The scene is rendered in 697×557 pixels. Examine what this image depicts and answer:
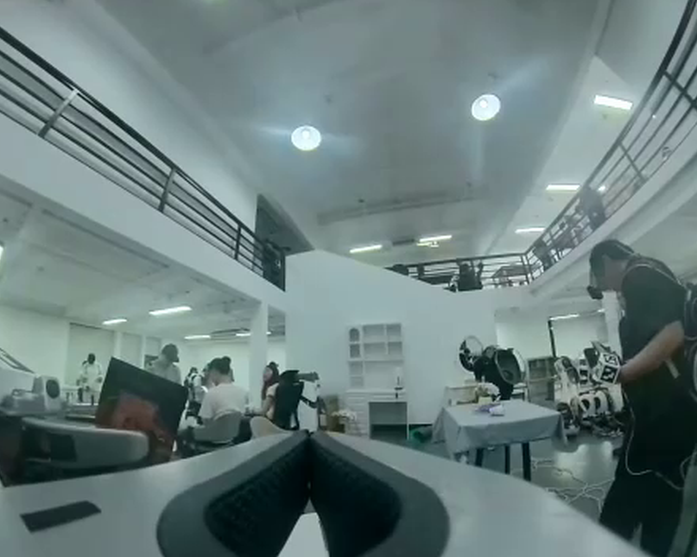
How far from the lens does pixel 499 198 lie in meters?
7.078

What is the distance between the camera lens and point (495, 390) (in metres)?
1.880

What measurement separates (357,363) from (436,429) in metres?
2.375

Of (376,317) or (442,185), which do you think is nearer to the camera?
(376,317)

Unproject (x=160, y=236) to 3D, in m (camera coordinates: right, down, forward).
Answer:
(-2.435, -0.637, 2.590)

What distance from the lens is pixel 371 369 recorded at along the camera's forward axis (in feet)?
13.747

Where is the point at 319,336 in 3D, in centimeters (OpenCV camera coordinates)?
(-56.9, 114.8, 463.3)

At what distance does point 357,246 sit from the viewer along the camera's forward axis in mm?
9003

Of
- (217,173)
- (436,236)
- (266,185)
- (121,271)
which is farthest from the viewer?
(436,236)

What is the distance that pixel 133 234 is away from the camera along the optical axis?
7.265 ft

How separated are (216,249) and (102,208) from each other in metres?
1.818

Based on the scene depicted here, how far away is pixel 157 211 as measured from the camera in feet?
8.440

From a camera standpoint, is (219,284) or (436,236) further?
(436,236)

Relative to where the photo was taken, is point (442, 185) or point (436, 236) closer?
point (442, 185)

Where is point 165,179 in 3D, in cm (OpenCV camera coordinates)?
(-259.2, -155.8, 282.2)

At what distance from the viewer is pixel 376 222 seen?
8.018m

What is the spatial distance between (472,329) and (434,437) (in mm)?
2854

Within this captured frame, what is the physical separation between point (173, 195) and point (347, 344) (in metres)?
3.857

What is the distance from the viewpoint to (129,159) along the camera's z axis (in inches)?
89.78

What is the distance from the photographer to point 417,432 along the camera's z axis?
3.394 meters

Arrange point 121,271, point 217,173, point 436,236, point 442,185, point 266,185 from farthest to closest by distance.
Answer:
point 436,236
point 442,185
point 266,185
point 217,173
point 121,271

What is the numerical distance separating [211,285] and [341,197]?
4498 millimetres

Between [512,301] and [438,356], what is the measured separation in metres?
3.281
